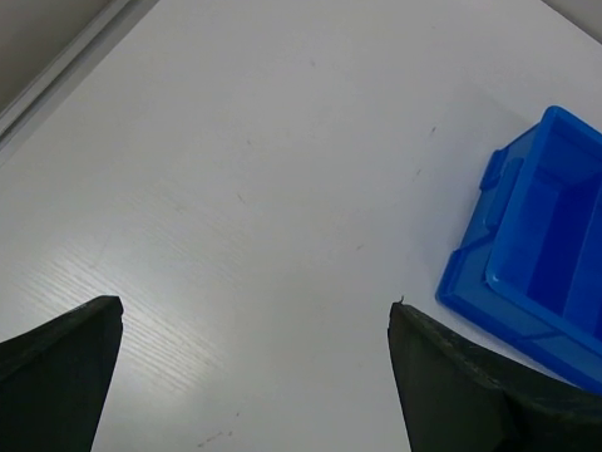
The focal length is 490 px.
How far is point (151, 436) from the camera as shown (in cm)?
35.6

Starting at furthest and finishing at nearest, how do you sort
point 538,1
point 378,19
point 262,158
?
1. point 538,1
2. point 378,19
3. point 262,158

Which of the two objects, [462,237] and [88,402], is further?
[462,237]

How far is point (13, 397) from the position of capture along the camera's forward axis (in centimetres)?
8.5

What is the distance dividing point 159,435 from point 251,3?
418mm

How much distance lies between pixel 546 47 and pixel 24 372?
0.67 m

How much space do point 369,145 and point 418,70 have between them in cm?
11.4

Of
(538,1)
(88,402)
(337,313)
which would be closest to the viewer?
(88,402)

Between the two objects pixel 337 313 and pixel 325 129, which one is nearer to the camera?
pixel 337 313

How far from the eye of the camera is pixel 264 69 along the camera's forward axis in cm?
48.9

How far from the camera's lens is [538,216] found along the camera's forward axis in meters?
0.52

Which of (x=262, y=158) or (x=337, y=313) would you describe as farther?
(x=262, y=158)

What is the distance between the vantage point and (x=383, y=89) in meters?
0.52

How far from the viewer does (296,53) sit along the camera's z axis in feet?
1.66

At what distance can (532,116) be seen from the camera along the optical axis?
56.8cm

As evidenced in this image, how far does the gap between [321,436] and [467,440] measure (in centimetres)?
33.0

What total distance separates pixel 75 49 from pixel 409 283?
0.38m

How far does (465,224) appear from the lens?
49.5cm

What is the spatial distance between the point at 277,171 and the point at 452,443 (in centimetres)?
37.6

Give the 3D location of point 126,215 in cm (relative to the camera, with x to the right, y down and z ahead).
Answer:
(-14.6, -0.9, 40.5)

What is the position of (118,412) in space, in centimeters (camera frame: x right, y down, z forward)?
(-13.8, 14.0, 35.5)

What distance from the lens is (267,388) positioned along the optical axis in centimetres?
39.2

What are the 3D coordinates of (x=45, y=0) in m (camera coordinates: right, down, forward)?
(-0.226, -0.199, 0.431)
